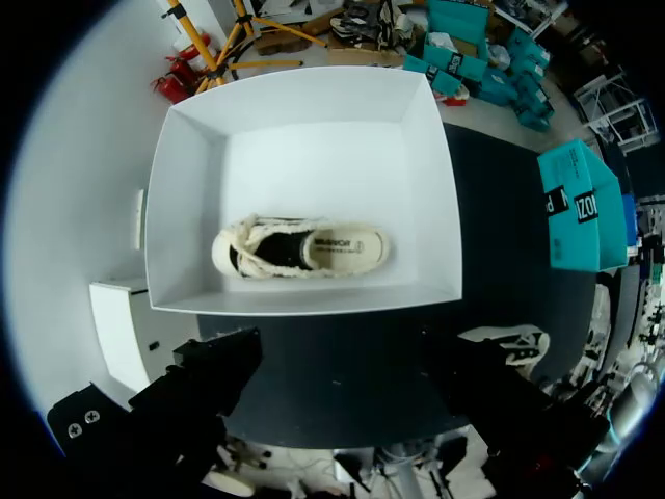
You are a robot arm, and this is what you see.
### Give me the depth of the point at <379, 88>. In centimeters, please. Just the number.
25

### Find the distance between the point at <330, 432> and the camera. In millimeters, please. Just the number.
347

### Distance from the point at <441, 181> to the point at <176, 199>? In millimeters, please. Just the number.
367

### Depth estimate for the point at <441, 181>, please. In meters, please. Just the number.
0.23

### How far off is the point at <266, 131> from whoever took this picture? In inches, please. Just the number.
13

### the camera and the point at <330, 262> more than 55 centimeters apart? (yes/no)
No.

